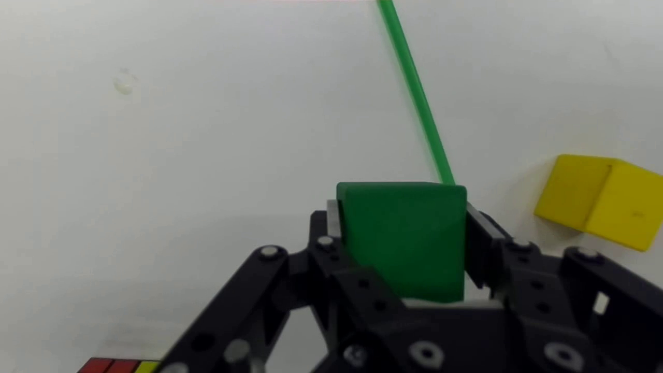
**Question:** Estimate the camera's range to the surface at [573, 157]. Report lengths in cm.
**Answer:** Around 25 cm.

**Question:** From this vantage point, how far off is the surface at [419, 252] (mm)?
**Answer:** Around 148 mm.

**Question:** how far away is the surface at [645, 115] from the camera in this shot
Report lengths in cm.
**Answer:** Around 27 cm.

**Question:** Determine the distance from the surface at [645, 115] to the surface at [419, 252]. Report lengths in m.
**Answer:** Around 0.25 m.

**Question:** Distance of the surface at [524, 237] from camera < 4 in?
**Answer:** No.

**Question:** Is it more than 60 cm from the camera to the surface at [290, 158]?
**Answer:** No.

